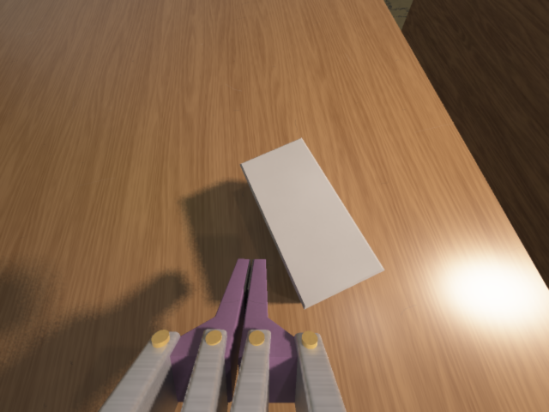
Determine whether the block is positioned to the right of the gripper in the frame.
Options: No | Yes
Yes
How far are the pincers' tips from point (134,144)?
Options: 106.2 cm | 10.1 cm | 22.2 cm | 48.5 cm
22.2 cm
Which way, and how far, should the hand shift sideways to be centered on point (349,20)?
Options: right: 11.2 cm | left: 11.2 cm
right: 11.2 cm
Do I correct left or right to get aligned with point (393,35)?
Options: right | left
right
